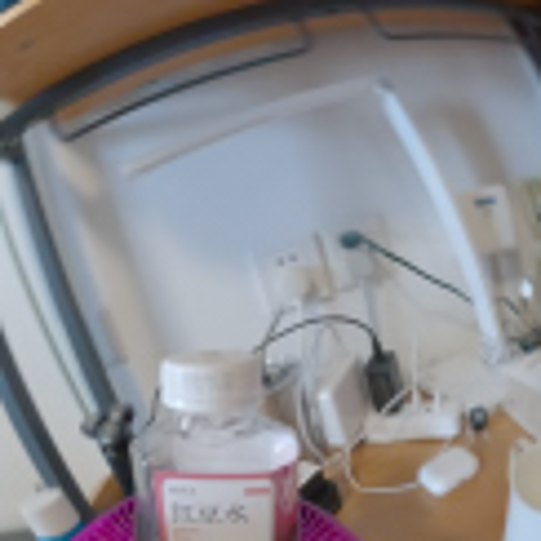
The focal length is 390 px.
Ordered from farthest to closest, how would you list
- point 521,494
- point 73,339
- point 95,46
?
1. point 73,339
2. point 95,46
3. point 521,494

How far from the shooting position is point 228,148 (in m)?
0.48

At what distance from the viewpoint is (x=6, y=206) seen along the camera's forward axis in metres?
0.47

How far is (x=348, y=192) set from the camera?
19.17 inches

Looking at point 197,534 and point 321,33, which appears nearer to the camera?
point 197,534

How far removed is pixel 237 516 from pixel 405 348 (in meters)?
0.45

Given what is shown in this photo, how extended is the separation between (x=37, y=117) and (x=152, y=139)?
0.528 ft

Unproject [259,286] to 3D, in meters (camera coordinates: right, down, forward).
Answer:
(-0.014, 0.019, 0.492)

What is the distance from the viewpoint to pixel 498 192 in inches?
17.33

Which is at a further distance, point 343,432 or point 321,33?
point 321,33

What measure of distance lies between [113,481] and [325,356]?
32.6cm

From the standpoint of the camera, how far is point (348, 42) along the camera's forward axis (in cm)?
47.4

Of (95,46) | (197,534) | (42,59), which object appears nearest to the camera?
(197,534)

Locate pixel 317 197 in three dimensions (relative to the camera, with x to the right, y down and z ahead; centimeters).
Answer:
(6.0, -9.4, 48.7)

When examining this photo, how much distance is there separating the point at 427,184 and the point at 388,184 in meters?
0.06

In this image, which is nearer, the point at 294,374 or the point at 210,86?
the point at 294,374

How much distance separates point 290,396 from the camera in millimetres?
356

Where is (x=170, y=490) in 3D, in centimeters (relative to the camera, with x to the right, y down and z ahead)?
(-2.7, 6.2, 9.5)

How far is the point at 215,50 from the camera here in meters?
0.43

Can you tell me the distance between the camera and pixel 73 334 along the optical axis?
44.8 centimetres

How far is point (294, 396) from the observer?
35.7 cm

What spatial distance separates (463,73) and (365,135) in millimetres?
221

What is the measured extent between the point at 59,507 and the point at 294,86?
535 mm
